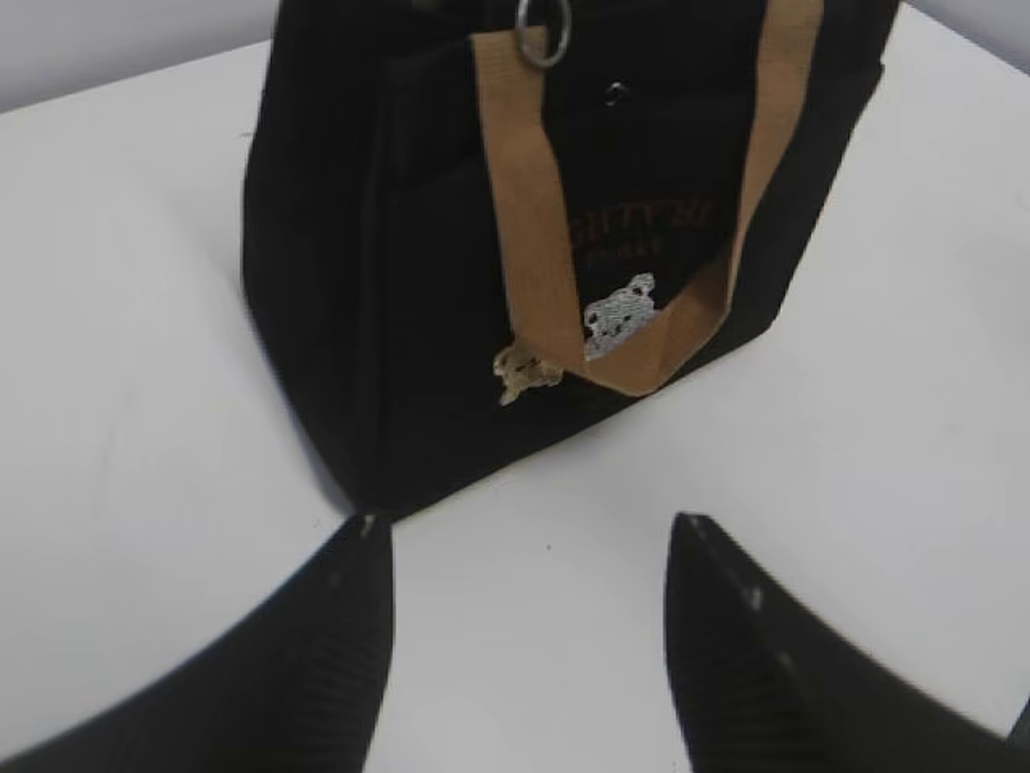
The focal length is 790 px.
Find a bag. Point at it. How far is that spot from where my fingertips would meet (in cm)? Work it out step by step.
Where the fingertips would meet: pixel (533, 594), depth ≈ 12.0 cm
Bag: pixel (502, 240), depth ≈ 26.4 cm
Forward = object depth − fingertip depth = 26.4 − 12.0 = 14.4 cm
Right of the fingertips ≈ -0.7 cm
Down from the fingertips ≈ -7.5 cm
Straight-line distance = √(forward² + right² + down²) = √(14.4² + (-0.7)² + (-7.5)²) = 16.3 cm
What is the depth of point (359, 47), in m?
0.23
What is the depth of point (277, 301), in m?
0.33
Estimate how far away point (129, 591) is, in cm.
31.9
